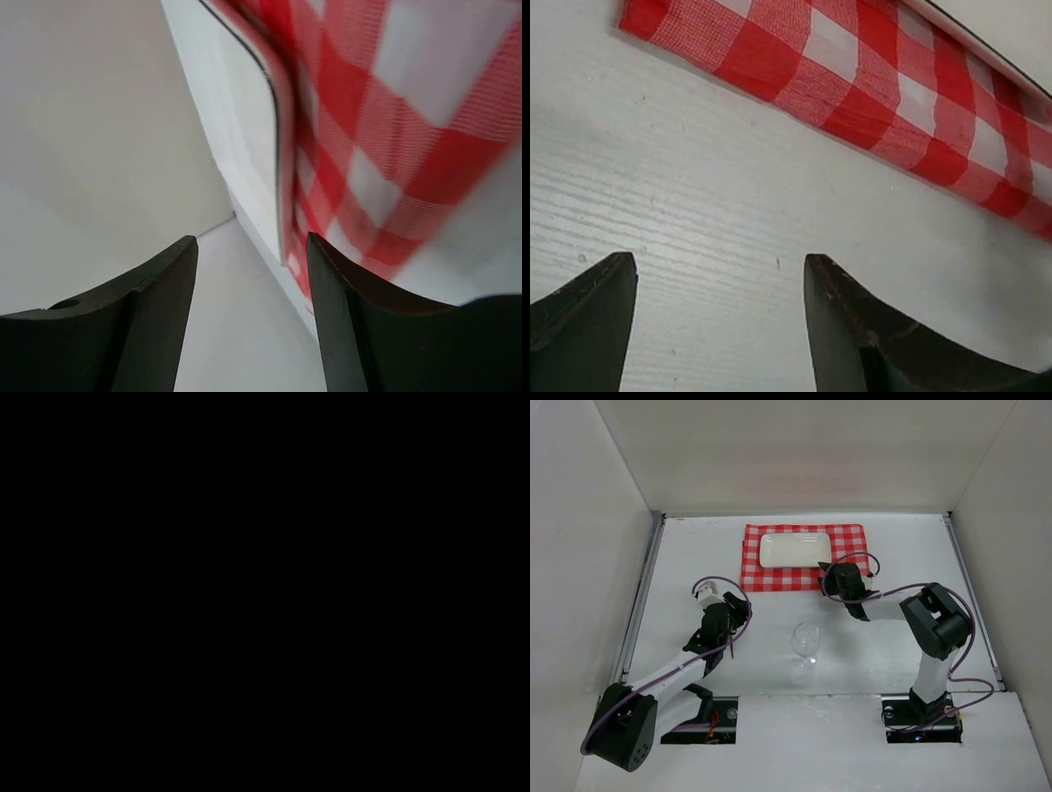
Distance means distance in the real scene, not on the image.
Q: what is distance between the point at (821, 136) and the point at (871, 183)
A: 4.0 centimetres
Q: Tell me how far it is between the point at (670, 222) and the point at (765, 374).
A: 7.8 centimetres
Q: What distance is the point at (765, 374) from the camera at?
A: 24.0 centimetres
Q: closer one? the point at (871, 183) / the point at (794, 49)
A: the point at (794, 49)
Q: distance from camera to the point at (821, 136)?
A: 28.1 centimetres
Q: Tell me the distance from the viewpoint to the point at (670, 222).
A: 22.1 centimetres
